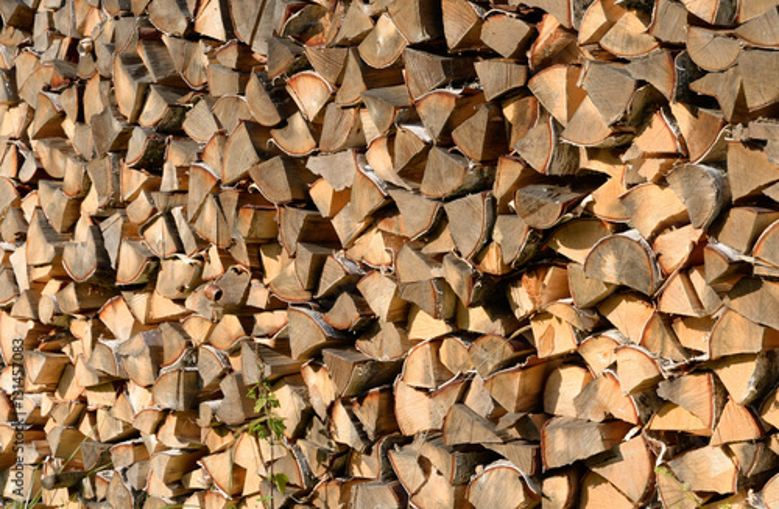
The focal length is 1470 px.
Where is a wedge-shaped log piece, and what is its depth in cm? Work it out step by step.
Location: (578, 439)
Edges: (541, 447), (631, 427)
Size in pixels = √((631 − 541)² + (447 − 427)²) = 92 px
Actual size ≈ 14.0 cm
Distance = focal length × actual size ÷ size in pixels = 1470 × 14.0 ÷ 92 = 223.7 cm
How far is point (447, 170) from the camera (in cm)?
231.3
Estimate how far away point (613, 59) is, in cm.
212.6
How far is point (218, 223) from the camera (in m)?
2.741
